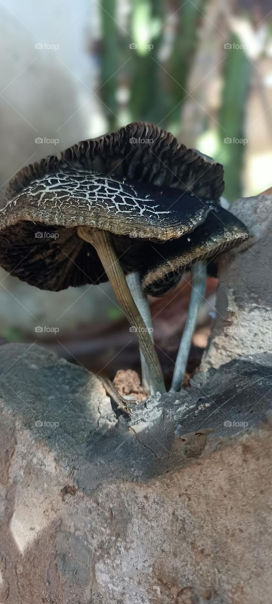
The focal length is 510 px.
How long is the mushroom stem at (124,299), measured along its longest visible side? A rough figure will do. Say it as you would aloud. six centimetres
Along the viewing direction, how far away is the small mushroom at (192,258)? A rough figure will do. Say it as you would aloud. fifteen centimetres
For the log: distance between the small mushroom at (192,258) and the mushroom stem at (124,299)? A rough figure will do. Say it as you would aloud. three centimetres
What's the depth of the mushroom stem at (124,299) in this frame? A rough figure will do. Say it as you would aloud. sixteen centimetres
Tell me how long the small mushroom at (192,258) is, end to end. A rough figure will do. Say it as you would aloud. six centimetres
